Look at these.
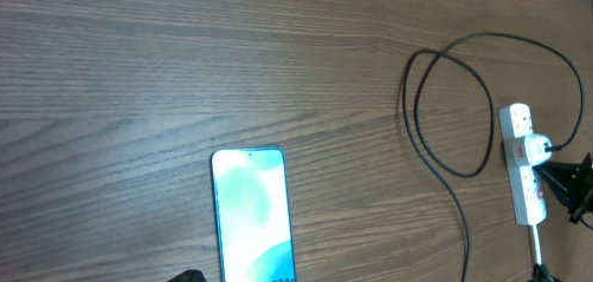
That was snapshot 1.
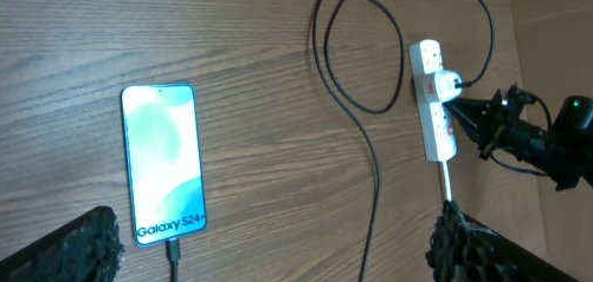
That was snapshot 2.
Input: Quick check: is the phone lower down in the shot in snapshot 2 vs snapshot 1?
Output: No
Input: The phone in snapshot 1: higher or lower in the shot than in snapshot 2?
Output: Lower
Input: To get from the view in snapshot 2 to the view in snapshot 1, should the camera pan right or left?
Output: Left
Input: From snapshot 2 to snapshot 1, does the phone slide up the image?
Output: No
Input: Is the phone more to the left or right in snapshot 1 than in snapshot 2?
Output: Right
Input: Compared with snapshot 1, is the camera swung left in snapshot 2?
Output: No
